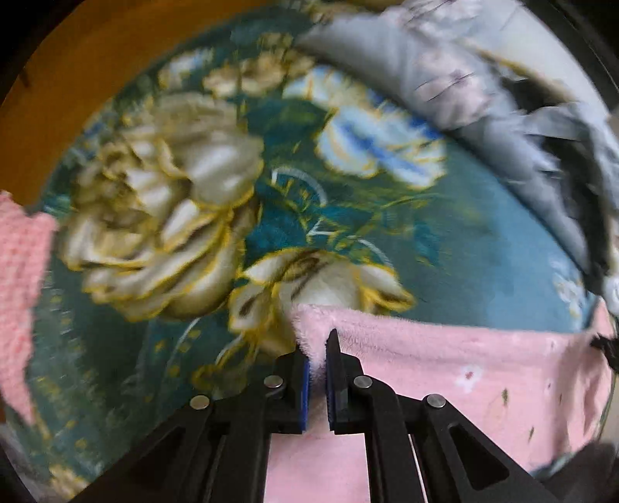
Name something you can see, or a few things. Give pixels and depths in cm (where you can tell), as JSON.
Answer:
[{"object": "pink knitted cloth", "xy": [19, 279]}, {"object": "teal floral blanket", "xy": [270, 217], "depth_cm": 17.0}, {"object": "pink fleece garment", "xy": [463, 371], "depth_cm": 15.2}]

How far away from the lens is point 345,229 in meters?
0.180

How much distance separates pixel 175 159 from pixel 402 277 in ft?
0.701

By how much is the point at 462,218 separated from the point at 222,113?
26.5 centimetres

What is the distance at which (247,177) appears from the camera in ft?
0.570

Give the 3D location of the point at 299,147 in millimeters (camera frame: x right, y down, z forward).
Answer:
(-12, -108, 191)

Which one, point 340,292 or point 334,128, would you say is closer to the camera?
point 340,292

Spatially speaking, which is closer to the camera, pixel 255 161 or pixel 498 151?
pixel 255 161

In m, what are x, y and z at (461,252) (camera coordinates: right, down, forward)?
(0.143, -0.015, 0.194)

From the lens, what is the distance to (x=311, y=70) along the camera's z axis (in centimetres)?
22.6

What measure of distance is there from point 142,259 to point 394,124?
28.5 centimetres

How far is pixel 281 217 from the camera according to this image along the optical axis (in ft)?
0.563

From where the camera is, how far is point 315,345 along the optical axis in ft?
0.353

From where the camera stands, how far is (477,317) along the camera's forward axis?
0.178 m

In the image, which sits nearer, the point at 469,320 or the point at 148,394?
the point at 148,394

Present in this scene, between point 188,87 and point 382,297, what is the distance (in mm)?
306

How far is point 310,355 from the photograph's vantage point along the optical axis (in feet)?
0.334

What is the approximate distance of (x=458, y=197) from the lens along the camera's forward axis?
21.4 centimetres
